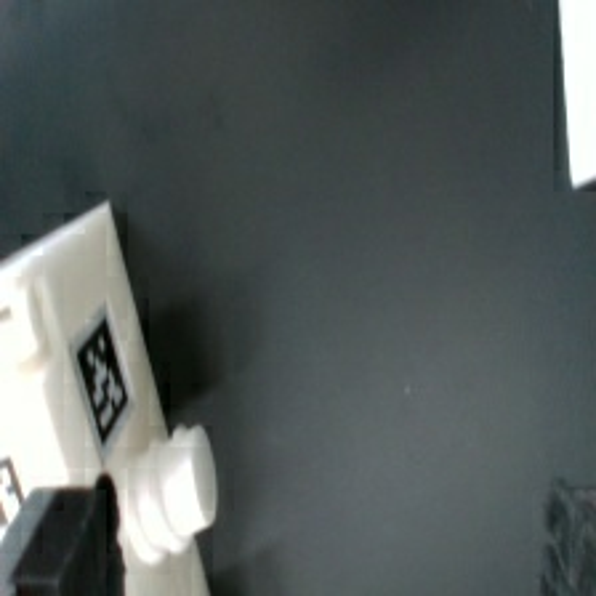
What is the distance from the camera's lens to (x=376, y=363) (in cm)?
17.3

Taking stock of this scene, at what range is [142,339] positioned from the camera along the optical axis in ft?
0.573

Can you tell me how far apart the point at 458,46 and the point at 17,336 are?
0.495ft

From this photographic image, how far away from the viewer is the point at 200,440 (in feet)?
0.497

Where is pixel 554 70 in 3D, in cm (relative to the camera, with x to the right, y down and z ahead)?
(9.1, -4.5, 15.1)

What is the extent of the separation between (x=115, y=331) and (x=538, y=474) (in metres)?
0.175

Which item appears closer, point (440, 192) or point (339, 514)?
point (440, 192)

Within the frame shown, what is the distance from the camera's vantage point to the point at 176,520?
0.145 m

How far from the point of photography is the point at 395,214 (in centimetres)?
16.3

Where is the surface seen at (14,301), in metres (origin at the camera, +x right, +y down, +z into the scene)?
(-0.080, 0.001, 0.117)

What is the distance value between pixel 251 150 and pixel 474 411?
109mm

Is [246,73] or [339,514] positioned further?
[339,514]

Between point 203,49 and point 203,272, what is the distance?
48mm

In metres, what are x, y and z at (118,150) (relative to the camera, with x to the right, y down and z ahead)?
(-0.071, -0.031, 0.163)

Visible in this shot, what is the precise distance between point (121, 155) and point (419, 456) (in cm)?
14.0

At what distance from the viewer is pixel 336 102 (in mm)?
156

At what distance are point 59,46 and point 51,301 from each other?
63mm

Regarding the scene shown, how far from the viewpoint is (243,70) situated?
15.6 cm

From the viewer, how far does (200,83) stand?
0.158m

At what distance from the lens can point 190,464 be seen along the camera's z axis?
0.473 feet
